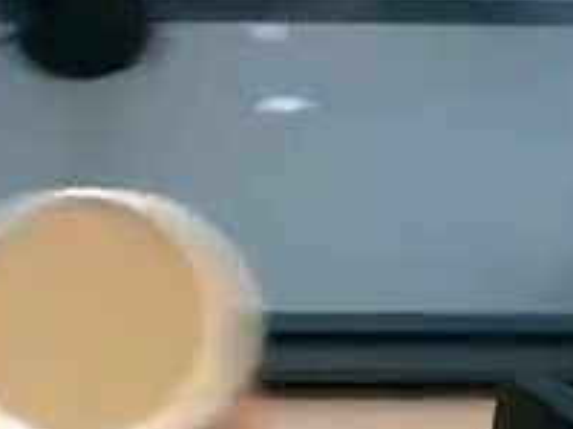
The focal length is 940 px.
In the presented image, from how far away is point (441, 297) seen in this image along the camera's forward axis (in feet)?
4.533

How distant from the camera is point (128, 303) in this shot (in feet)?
0.545

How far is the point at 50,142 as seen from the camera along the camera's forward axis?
146.0 cm

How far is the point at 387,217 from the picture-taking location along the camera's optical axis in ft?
4.777

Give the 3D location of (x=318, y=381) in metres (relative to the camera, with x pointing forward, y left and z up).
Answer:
(0.276, -0.008, -0.049)

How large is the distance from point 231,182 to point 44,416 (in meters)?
1.310

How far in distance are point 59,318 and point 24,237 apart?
0.019 meters

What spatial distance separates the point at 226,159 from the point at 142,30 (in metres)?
0.300

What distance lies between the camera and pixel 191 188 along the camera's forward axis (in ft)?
4.722

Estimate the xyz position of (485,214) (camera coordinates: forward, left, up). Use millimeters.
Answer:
(1482, -288, -2)

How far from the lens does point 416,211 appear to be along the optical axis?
146.7cm

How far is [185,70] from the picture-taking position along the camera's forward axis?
1.585m

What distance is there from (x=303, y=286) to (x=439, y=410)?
1.074 m

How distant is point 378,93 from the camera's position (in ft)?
5.278

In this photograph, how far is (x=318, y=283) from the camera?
4.492 feet

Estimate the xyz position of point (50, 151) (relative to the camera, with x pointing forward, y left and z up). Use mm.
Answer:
(1447, 374, 101)
